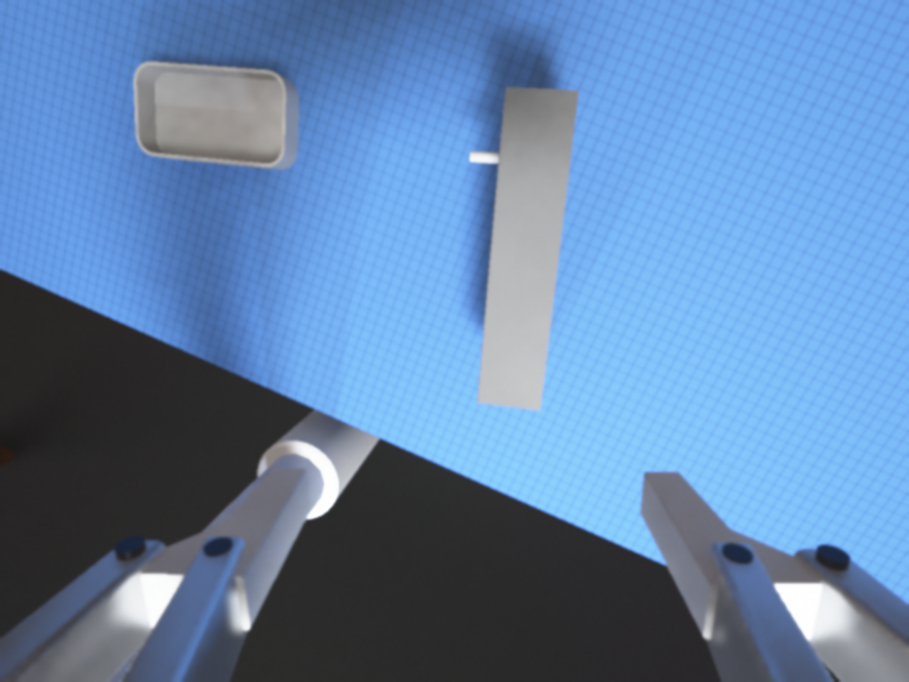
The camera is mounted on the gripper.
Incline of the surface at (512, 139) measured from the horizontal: 0°
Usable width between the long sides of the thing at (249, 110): 0.075 m
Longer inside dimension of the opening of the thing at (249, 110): 0.141 m
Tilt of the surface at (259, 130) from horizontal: 0°
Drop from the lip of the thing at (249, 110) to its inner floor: 0.024 m
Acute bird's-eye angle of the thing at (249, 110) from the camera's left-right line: 6°
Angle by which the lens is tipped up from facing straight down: 15°
